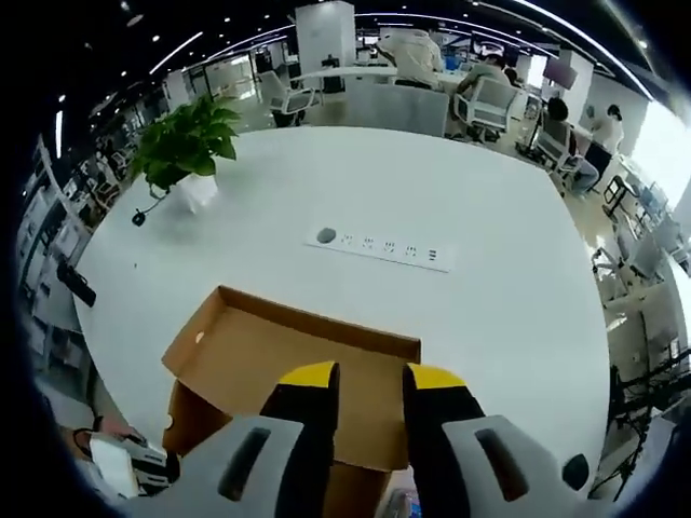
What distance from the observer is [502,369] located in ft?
0.946

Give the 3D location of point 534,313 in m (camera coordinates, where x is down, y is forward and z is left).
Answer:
(0.096, 0.337, -0.330)

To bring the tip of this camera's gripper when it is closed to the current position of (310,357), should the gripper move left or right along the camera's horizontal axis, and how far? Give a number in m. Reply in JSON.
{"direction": "left", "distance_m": 0.078}

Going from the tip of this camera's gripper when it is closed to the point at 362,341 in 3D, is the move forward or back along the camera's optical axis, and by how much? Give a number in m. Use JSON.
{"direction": "forward", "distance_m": 0.147}

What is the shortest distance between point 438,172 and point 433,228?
0.769 ft

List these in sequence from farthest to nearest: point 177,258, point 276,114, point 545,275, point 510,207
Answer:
point 276,114 > point 510,207 > point 177,258 > point 545,275

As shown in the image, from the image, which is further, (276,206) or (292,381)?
(276,206)

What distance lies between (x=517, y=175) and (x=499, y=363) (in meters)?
0.637

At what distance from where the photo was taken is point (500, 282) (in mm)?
380

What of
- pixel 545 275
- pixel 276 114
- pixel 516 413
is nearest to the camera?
pixel 516 413

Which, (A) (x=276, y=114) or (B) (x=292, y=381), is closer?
(B) (x=292, y=381)

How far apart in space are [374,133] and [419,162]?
0.844ft

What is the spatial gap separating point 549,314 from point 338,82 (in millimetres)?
3945

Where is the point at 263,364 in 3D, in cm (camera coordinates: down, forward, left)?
(12.9, 25.2, 12.7)

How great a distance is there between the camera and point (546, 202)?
0.528 metres

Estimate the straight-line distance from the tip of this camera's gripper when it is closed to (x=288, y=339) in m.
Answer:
0.198

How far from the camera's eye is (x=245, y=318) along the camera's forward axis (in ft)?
0.977

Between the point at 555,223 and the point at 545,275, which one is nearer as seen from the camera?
the point at 545,275

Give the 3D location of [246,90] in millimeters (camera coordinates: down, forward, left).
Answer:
(-3652, 3259, 2439)

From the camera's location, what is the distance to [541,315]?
13.08 inches

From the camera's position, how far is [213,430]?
0.757ft

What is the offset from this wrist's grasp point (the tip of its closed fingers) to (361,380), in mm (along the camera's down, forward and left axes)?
(87, 124, 13)

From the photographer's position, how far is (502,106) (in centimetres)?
138.9

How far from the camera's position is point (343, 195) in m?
0.528

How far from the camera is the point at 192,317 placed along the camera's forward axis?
0.798 feet

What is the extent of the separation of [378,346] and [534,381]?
0.290 metres

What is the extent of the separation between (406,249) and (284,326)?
26.0cm
